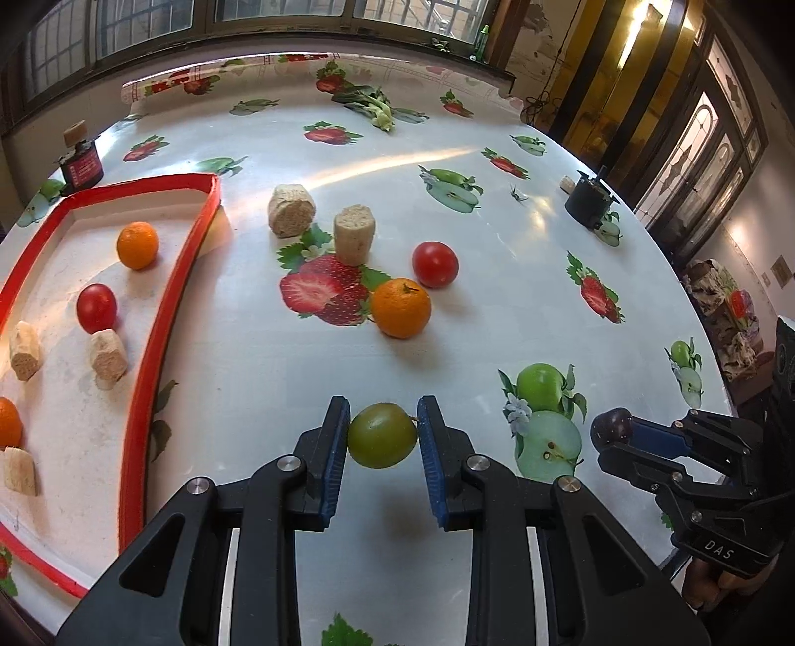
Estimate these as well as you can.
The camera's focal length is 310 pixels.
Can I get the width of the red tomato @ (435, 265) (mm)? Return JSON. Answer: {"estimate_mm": 32}
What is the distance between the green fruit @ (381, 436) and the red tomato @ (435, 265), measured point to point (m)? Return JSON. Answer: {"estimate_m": 0.124}
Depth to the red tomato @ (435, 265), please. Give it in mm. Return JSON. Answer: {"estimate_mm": 197}
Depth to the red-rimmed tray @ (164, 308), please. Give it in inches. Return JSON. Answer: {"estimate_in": 5.3}
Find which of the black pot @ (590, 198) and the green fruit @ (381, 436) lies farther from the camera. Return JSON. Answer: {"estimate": "black pot"}
